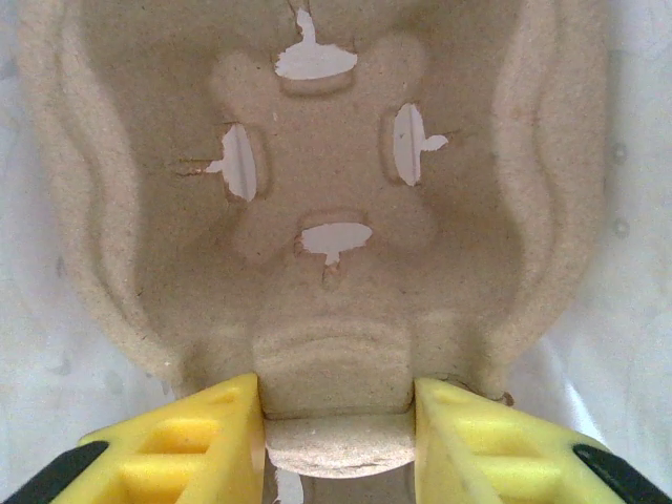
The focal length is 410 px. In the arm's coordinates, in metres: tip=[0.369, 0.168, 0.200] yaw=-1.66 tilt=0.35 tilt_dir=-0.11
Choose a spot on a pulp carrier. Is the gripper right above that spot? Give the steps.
Pulp carrier: at (326, 158)
Going straight down, the gripper lands at: (339, 399)
Error right in the image ≈ -0.004 m
Error up in the image ≈ 0.057 m
Image right, in the arm's axes = (cos(yaw), sin(yaw)) = (cos(-1.66), sin(-1.66)) = (-0.089, -0.996)
Image up, in the arm's axes = (-sin(yaw), cos(yaw)) = (0.996, -0.089)
Move = error right · image right + error up · image up = -0.004 · (-0.089, -0.996) + 0.057 · (0.996, -0.089) = (0.057, -0.001) m
Target = tip + move = (0.369, 0.168) + (0.057, -0.001) = (0.426, 0.167) m
Length of the move = √(0.057² + (-0.001)²) = 0.057 m
Lined up (within 0.02 m)? 0.057 ≥ 0.02, so no
